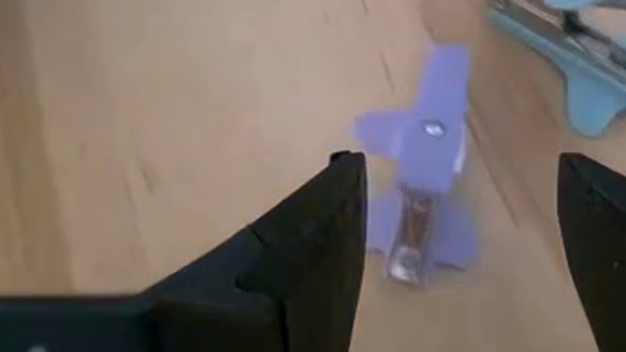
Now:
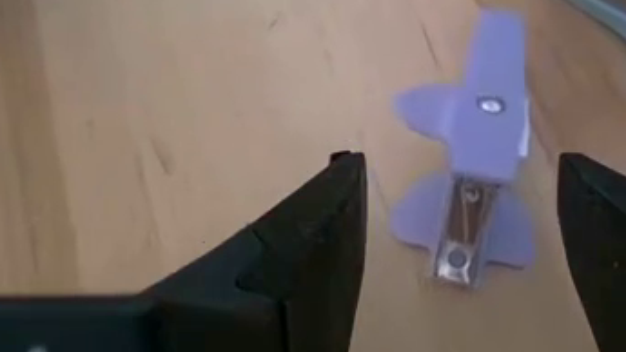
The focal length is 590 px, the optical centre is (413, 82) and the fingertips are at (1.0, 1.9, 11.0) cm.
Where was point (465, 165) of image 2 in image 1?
[411, 181]
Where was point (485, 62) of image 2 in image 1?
[433, 90]
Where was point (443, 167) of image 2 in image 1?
[393, 183]
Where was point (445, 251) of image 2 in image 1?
[397, 255]
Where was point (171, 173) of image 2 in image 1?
[156, 191]
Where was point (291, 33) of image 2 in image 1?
[263, 63]
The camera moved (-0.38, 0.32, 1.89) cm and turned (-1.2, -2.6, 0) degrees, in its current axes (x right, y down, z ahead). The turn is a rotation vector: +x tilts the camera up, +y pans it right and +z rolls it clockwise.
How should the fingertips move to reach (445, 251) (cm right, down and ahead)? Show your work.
In image 1: (397, 255)
Lens distortion: small
Without the rotation = (397, 255) rotated by (1.2, 2.6, 0) degrees = (424, 242)
Parallax in x = 424 - 445 = -21 px
Pixels from centre = 424 - 413 = 11 px
Depth = (focal length * move right - pixels from centre * move ahead) / parallax = (590 * (-0.38) - 11 * 1.89) / (-21) = (-224.2 - 20.79) / (-21) = -244.99 / (-21) = 11.7 cm
Right of the camera = (x - centre x) * depth / focal length = (445 - 413) * 11.7 / 590 = 0.6 cm
Down from the camera = (y - centre y) * depth / focal length = (251 - 82) * 11.7 / 590 = 3.4 cm
Offset = (right, down, depth) - fingertips = (0.6, 3.4, 11.7) - (1.0, 1.9, 11.0) = (-0.4, 1.5, 0.7) cm
Between the fingers? maybe
